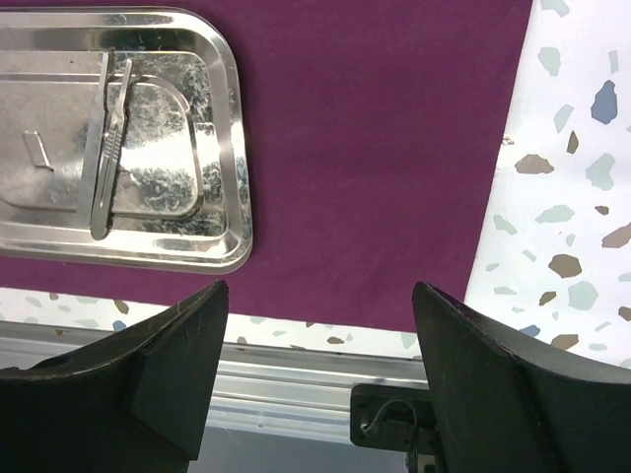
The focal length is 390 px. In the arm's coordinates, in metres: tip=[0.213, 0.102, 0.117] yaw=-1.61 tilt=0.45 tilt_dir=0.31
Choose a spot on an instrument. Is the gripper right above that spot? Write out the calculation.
Instrument: at (109, 148)
Spot straight below the gripper: (348, 198)
Error right in the picture ≈ -0.156 m
Error up in the picture ≈ 0.028 m
Picture right, in the arm's axes = (cos(yaw), sin(yaw)) = (cos(-1.61), sin(-1.61)) = (-0.039, -0.999)
Picture up, in the arm's axes = (-sin(yaw), cos(yaw)) = (0.999, -0.039)
Move = error right × picture right + error up × picture up = -0.156 × (-0.039, -0.999) + 0.028 × (0.999, -0.039) = (0.034, 0.155) m
Goal = tip + move = (0.213, 0.102) + (0.034, 0.155) = (0.247, 0.257) m
Distance to move = √(0.034² + 0.155²) = 0.159 m
Lined up (within 0.02 m)? 0.159 ≥ 0.02, so no
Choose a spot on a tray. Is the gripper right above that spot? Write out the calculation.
Tray: at (238, 197)
Spot straight below the gripper: (348, 198)
Error right in the picture ≈ -0.072 m
Error up in the picture ≈ -0.002 m
Picture right, in the arm's axes = (cos(yaw), sin(yaw)) = (cos(-1.61), sin(-1.61)) = (-0.039, -0.999)
Picture up, in the arm's axes = (-sin(yaw), cos(yaw)) = (0.999, -0.039)
Move = error right × picture right + error up × picture up = -0.072 × (-0.039, -0.999) + (-0.002) × (0.999, -0.039) = (0.001, 0.072) m
Goal = tip + move = (0.213, 0.102) + (0.001, 0.072) = (0.214, 0.174) m
Distance to move = √(0.001² + 0.072²) = 0.072 m
Lined up (within 0.02 m)? 0.072 ≥ 0.02, so no
